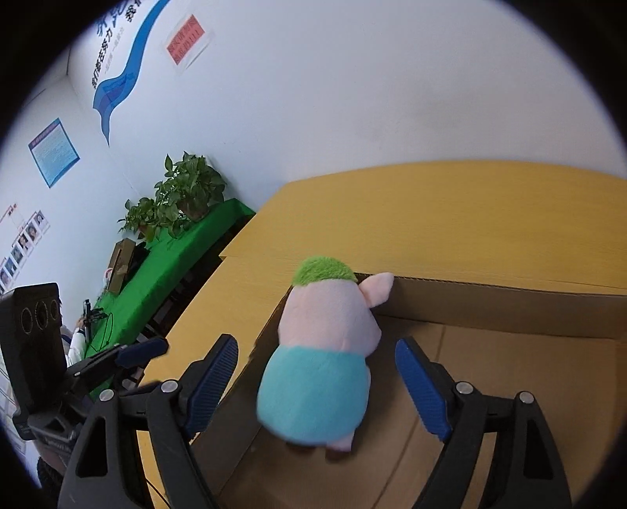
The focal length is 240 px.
Q1. Tell me how far into the scene the box at 509,309 sits, measured from the camera. (Unit: cm) Leave out the unit.
A1. 17.7

Q2. Say the depth of the spot at 470,402. (Unit: cm) Leave out the unit.
A2. 6.1

Q3. Is the spot at 145,175 less than 88 centimetres away from where the picture was taken?
A3. no

Q4. Of the spot at 268,436 and the spot at 299,138, which is a longer way from the camera?
A4. spot at 299,138

Q5. Which would the camera see as farther away: the spot at 423,127 or the spot at 258,168?
A5. spot at 258,168

Q6. What distance separates the spot at 172,153 from the camera? (Unit: cm) Leave out the unit.
A6. 101.1

Q7. Roughly how far is the box at 509,309 from the spot at 258,168 in the actual scene? (Unit: cm) Leave out the unit.
A7. 91.1

Q8. What distance is there between the spot at 145,175 and the spot at 268,436? (Unit: cm) Leave out the unit.
A8. 182.2

